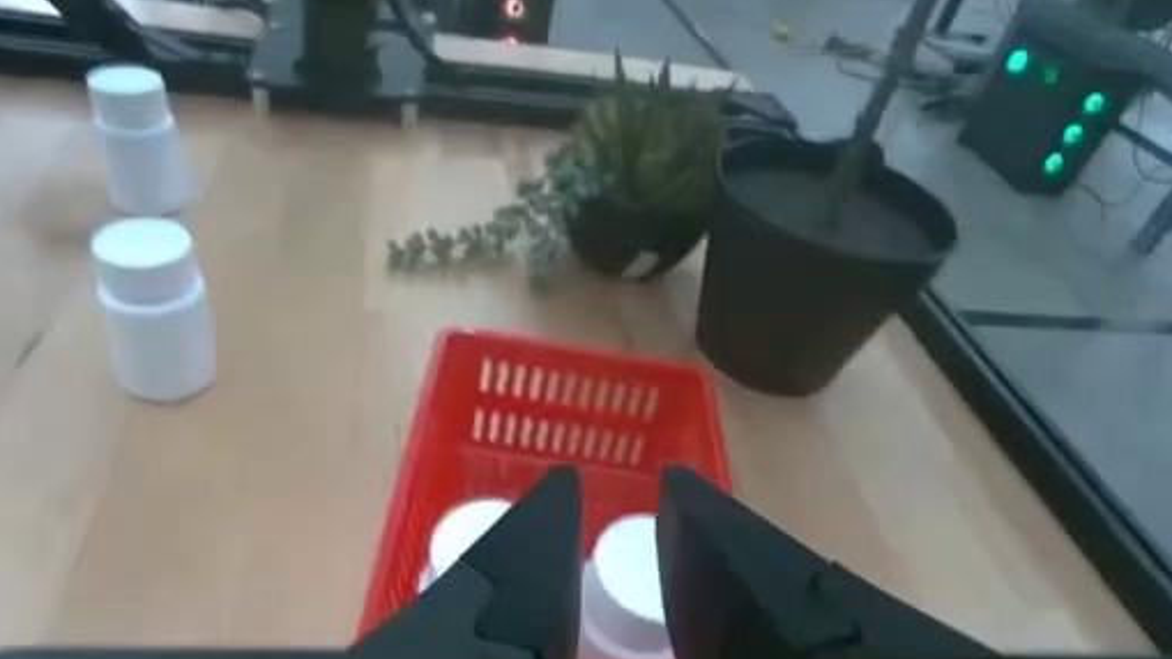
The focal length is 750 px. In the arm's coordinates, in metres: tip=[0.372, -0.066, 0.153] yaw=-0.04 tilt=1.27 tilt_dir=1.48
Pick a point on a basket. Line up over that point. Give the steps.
Basket: at (560, 432)
Spot straight below the gripper: below the picture
Gap right in the picture ≈ 0.017 m
Gap up in the picture ≈ 0.174 m
Picture right, in the arm's axes = (cos(yaw), sin(yaw)) = (cos(-0.04), sin(-0.04)) = (0.999, -0.040)
Picture up, in the arm's axes = (-sin(yaw), cos(yaw)) = (0.040, 0.999)
Move = gap right × picture right + gap up × picture up = 0.017 × (0.999, -0.040) + 0.174 × (0.040, 0.999) = (0.024, 0.173) m
Target = tip + move = (0.372, -0.066) + (0.024, 0.173) = (0.396, 0.107) m
Length of the move = √(0.024² + 0.173²) = 0.175 m
Lined up before moving (within 0.02 m)? 0.175 ≥ 0.02, so no
